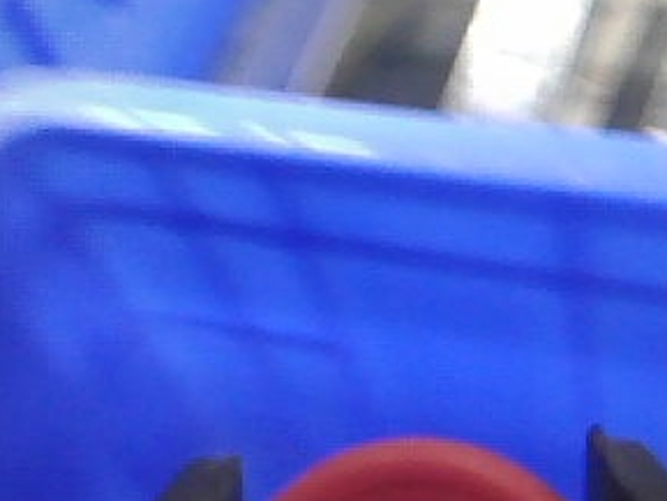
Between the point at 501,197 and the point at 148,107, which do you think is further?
the point at 148,107

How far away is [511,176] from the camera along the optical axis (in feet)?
0.724

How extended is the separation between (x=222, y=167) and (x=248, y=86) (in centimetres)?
23.0

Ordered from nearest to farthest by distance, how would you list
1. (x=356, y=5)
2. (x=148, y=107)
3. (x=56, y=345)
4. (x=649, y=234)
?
1. (x=649, y=234)
2. (x=148, y=107)
3. (x=56, y=345)
4. (x=356, y=5)

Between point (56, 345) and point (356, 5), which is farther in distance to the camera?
point (356, 5)

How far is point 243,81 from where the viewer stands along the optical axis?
0.478 meters

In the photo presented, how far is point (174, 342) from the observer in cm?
32.4

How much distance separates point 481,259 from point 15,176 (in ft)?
0.361

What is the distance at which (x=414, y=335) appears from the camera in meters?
0.280

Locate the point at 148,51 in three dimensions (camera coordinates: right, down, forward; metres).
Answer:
(-0.070, -0.076, 0.436)

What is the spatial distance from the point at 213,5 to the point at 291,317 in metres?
0.222

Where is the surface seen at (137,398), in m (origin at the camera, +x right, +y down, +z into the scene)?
(-0.057, 0.043, 0.334)

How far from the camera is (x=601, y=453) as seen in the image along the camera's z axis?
0.110m

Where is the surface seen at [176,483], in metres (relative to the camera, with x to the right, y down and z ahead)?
(-0.014, 0.022, 0.107)

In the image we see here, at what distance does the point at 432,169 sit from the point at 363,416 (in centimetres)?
11.7

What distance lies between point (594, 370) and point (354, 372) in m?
0.069

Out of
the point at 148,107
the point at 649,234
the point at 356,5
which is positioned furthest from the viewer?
the point at 356,5

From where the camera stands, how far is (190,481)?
10.7cm

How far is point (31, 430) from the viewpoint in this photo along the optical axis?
0.296 m

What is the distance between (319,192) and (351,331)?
0.055m

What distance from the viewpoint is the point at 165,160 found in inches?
10.08

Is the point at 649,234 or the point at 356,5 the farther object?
the point at 356,5

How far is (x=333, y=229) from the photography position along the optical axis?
0.254m
